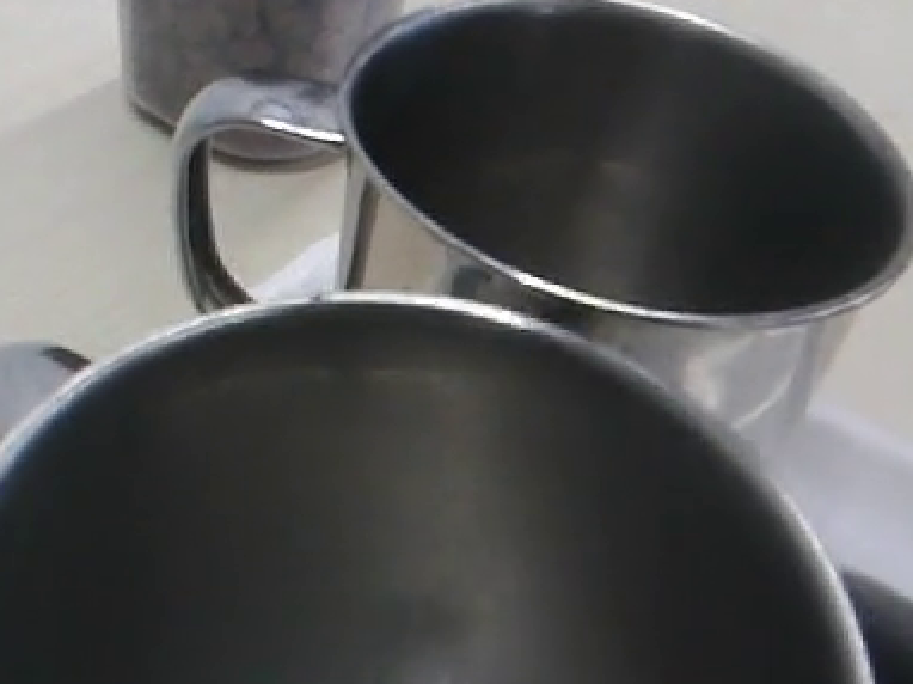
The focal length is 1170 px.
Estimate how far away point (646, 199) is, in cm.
19.6
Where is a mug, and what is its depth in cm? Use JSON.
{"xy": [605, 168], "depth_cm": 19.6}
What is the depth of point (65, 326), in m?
0.225
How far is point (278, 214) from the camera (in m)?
0.259
